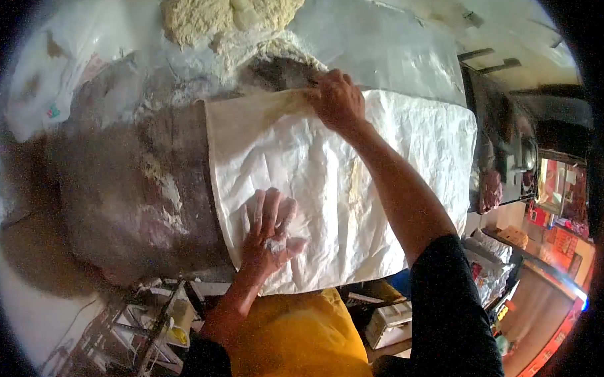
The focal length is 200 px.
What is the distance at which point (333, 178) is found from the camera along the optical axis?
0.42m

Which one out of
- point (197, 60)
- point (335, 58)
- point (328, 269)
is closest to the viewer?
point (197, 60)

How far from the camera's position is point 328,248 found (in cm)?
45.2

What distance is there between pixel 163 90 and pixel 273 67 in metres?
0.25

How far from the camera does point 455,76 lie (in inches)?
17.77

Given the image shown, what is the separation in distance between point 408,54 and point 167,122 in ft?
2.13

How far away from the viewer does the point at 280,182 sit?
0.42 metres

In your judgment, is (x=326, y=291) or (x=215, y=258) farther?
(x=326, y=291)

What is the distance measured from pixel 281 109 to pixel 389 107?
0.25 m

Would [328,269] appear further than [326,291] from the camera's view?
No

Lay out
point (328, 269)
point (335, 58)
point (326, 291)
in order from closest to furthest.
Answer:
point (335, 58)
point (328, 269)
point (326, 291)

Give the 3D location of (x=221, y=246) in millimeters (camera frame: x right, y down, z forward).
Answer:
(-175, 127, 409)

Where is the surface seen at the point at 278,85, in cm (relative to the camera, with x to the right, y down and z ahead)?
(-4.5, -21.3, 38.1)

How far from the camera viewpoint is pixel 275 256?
401mm

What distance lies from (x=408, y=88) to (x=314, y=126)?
31.1 cm

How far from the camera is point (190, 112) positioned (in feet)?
1.20

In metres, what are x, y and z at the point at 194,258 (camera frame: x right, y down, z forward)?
(-0.250, 0.163, 0.411)

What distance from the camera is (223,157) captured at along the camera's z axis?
1.263ft

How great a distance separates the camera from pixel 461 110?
1.506 feet

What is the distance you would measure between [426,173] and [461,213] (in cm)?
23.5

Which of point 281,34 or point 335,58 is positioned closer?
point 281,34

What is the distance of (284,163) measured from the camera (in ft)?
1.34

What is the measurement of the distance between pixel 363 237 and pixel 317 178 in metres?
0.18
